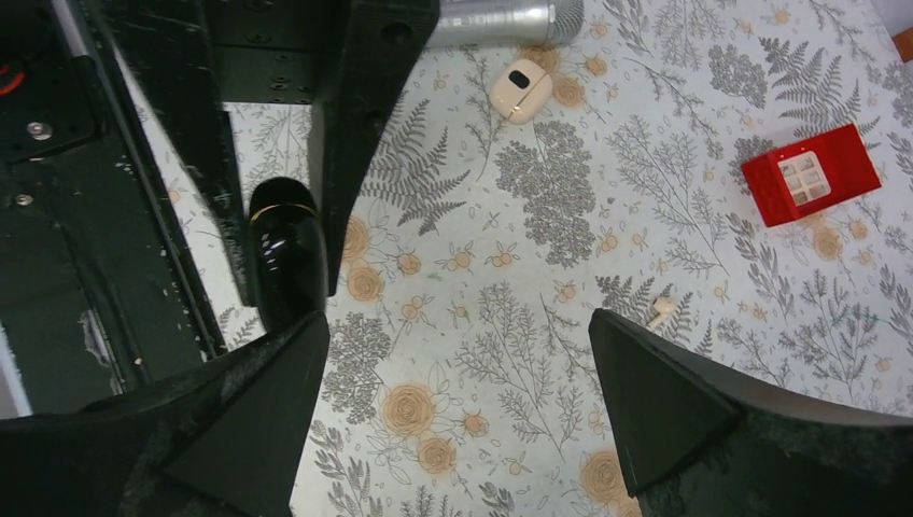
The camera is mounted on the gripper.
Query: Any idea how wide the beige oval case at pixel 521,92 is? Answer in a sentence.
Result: Side to side, the width of the beige oval case at pixel 521,92 is about 2.0 in.
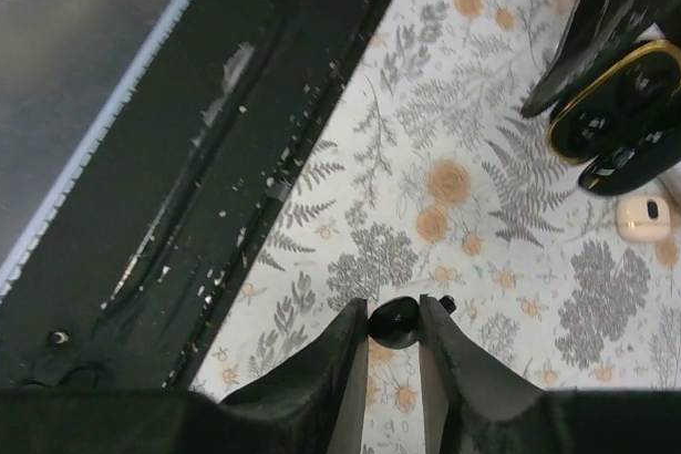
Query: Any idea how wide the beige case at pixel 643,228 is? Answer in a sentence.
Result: Side to side, the width of the beige case at pixel 643,228 is about 1.9 in.
